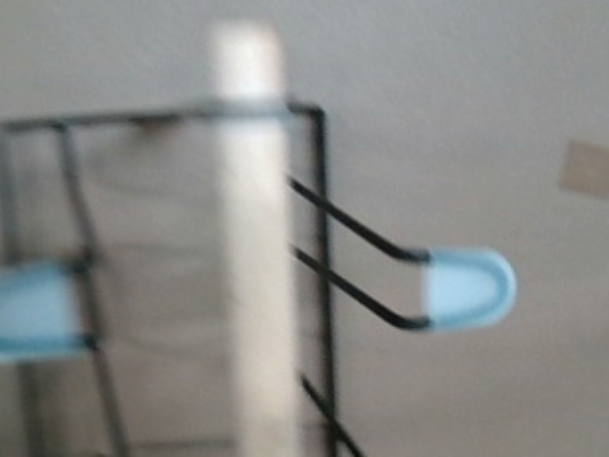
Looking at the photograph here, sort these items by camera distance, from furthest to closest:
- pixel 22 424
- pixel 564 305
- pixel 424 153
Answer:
pixel 564 305
pixel 424 153
pixel 22 424

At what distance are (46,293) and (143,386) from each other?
0.570 ft

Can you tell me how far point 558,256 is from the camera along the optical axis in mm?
374

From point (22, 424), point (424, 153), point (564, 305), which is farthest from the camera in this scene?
point (564, 305)

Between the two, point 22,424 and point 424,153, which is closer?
point 22,424

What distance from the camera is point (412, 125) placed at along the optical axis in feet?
1.14

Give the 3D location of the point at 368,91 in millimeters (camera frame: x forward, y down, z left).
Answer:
(339, -59, -28)

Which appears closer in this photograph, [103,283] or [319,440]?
[103,283]

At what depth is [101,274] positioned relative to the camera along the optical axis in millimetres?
318

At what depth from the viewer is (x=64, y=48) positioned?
0.995 ft

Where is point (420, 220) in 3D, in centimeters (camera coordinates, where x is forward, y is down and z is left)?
(35.3, -0.3, -5.2)

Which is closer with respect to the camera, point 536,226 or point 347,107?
point 347,107

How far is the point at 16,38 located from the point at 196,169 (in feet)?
0.29

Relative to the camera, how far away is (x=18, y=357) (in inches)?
6.45

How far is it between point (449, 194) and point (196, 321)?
12.8cm

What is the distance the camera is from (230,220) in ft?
0.55

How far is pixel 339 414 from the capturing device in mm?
354

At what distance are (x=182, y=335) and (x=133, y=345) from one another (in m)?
0.02

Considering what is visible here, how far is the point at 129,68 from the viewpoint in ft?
1.02

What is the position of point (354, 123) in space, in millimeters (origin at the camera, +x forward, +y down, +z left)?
(339, -46, -22)

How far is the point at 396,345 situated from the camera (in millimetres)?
357

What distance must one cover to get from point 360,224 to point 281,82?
0.233ft

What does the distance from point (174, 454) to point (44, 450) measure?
2.21 inches
